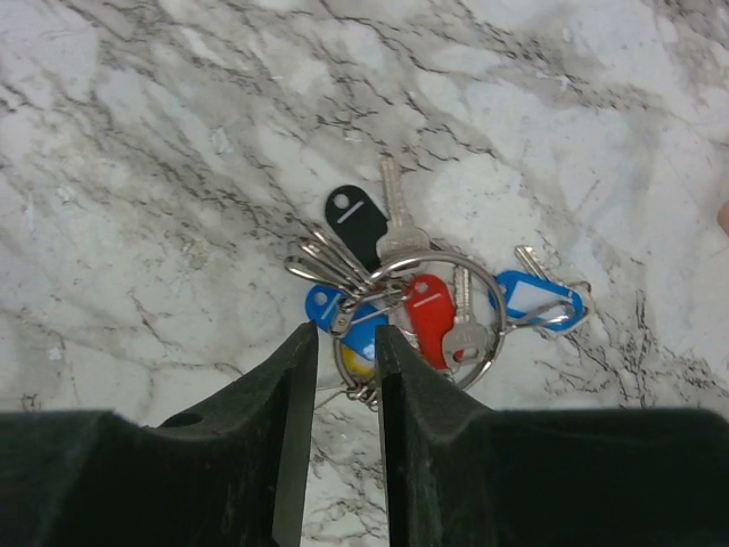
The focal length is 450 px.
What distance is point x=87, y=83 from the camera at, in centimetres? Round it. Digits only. 18
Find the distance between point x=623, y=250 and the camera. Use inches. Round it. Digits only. 9
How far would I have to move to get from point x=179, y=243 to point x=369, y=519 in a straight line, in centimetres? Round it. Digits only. 17
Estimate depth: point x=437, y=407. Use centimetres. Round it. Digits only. 8
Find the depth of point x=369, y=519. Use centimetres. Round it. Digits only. 24
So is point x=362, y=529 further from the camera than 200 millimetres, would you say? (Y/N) Y.
